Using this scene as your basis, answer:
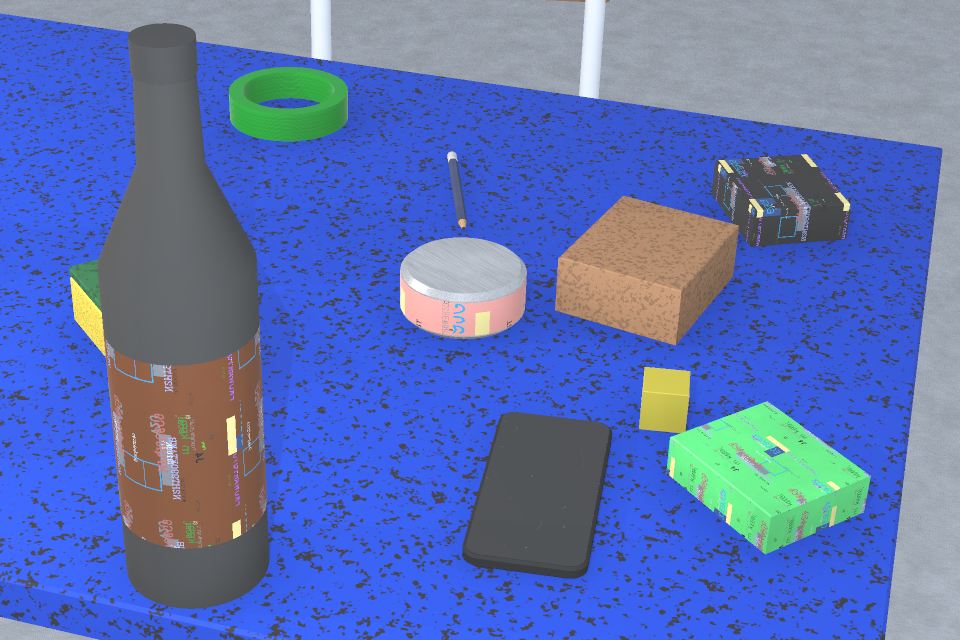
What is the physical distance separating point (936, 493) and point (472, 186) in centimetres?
145.8

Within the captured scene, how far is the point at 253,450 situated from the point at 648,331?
0.355m

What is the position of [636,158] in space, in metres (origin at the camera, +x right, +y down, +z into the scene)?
(0.126, -0.130, 1.358)

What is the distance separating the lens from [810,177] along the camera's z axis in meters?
1.269

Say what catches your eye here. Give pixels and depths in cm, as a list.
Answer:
- bottle [183, 350]: 79.3 cm
- block [664, 400]: 101.5 cm

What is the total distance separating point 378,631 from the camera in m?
0.864

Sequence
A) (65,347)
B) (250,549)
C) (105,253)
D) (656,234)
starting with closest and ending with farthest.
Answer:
1. (105,253)
2. (250,549)
3. (65,347)
4. (656,234)

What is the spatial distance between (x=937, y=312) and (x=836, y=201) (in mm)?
1851

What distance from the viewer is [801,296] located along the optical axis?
46.25 inches

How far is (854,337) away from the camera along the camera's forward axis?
1130 mm

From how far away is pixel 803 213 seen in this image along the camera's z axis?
1.229 meters

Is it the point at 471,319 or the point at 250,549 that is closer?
the point at 250,549

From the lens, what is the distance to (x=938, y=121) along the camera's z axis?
3721 millimetres

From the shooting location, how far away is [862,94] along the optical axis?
3838 mm

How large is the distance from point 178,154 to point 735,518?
380 millimetres

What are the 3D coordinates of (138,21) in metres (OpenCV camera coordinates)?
(-0.829, -0.724, 4.082)

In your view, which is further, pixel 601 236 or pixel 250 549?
pixel 601 236

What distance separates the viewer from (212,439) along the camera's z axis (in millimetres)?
824
